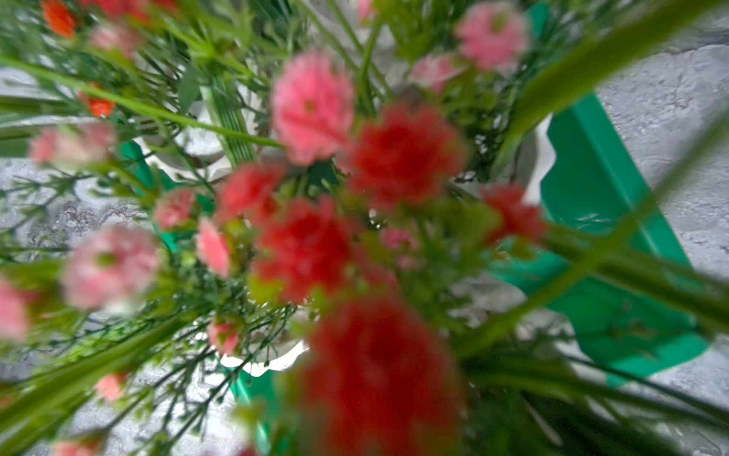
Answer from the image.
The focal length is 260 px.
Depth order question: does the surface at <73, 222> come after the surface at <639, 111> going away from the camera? yes
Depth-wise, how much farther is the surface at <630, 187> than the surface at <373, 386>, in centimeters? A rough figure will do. Depth difference is 9 centimetres.
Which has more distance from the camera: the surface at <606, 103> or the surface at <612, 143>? The surface at <606, 103> is deeper.
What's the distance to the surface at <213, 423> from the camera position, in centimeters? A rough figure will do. 24 centimetres.
